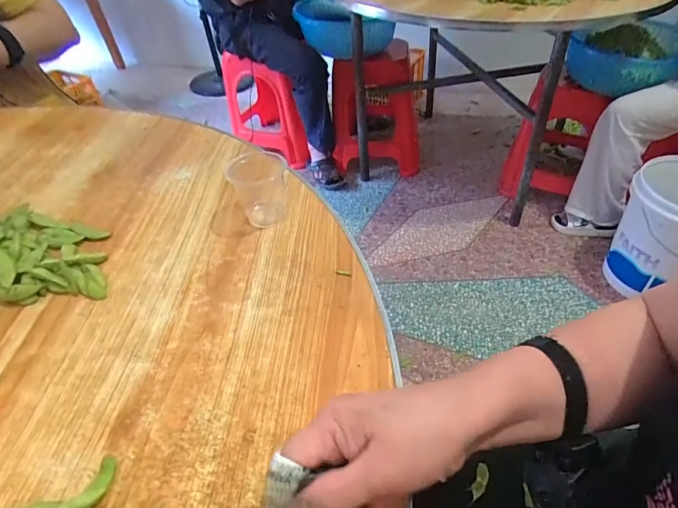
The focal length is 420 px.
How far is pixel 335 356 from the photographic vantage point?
0.36m

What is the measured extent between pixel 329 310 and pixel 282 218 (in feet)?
0.48

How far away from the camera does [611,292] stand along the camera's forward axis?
120.7cm

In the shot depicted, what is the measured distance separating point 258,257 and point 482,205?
1298 millimetres

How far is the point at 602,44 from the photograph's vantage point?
1.21 metres

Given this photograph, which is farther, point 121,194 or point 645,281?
point 645,281

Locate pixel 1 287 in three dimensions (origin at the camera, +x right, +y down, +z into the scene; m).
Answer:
(-0.306, 0.031, 0.419)

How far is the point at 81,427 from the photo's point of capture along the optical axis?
334 mm

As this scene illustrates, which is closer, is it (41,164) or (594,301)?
(41,164)

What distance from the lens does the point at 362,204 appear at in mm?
1616

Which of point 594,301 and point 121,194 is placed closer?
point 121,194

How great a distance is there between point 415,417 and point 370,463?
3.4 cm

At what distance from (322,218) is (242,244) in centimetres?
9.3

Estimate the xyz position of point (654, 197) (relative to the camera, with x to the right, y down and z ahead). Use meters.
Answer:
(0.837, -0.149, 1.036)

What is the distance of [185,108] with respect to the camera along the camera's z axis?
2098 mm

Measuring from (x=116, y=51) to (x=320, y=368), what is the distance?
2.62 m

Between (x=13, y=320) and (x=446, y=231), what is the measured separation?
1263 millimetres

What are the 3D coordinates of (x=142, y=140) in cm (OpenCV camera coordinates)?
(-28.1, -16.4, 64.0)

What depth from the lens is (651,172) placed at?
42.95 inches

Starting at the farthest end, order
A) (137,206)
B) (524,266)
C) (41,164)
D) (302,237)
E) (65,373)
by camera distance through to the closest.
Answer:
(524,266), (41,164), (137,206), (302,237), (65,373)

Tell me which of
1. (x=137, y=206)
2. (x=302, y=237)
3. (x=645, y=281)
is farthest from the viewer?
(x=645, y=281)

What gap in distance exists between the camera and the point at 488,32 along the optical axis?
1.00m

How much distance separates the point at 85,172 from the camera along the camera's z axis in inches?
23.15
